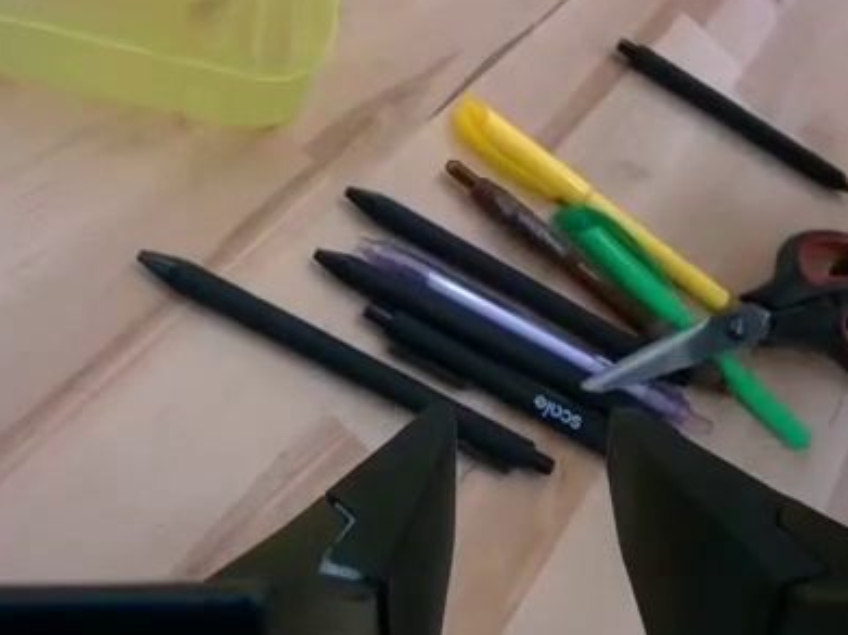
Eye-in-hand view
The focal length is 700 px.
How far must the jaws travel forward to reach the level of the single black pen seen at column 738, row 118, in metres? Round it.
0.26m
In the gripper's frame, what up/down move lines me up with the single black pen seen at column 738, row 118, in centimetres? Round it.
up 3cm
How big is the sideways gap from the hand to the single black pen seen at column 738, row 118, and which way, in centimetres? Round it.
right 12cm
